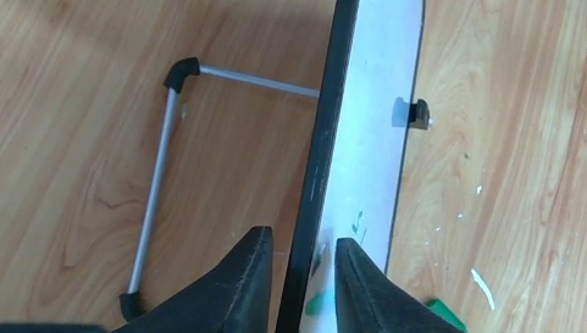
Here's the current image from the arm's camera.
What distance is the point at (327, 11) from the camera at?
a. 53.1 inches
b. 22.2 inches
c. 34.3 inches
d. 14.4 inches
d
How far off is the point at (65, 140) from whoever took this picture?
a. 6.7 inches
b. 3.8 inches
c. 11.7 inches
c
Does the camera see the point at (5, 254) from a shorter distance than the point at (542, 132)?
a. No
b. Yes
b
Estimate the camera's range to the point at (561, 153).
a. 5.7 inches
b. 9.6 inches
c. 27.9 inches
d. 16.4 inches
d
